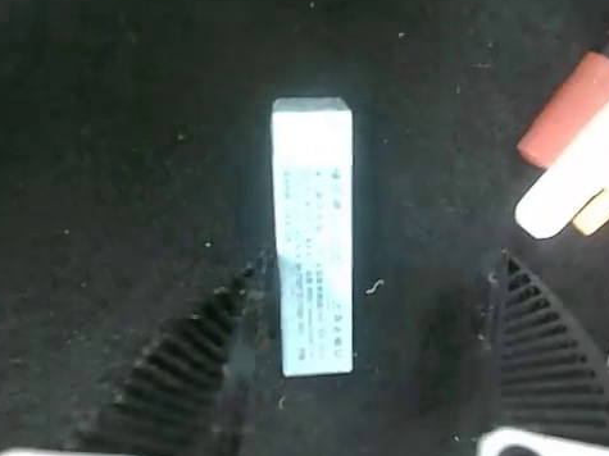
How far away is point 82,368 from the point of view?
5.73 inches

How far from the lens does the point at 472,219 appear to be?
13.9cm

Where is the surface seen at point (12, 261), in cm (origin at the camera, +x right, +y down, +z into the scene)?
(-6.6, 0.7, 13.5)

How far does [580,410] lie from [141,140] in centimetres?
9.8

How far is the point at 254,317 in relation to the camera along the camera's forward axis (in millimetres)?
117

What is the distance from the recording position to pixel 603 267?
146mm

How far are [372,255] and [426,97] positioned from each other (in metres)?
0.039

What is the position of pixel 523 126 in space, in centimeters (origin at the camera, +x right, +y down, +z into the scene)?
(5.1, -2.4, 13.2)

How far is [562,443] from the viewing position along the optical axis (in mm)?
77

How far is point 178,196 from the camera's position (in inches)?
5.21

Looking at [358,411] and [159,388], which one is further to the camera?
[358,411]

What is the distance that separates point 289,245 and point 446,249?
43 millimetres

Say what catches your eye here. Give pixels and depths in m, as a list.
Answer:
- eraser (313,238): 0.121 m

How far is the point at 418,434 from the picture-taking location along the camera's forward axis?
0.520 feet

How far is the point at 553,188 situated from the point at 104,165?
0.328 feet

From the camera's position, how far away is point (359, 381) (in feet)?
0.498

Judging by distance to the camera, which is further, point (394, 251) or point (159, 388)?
point (394, 251)
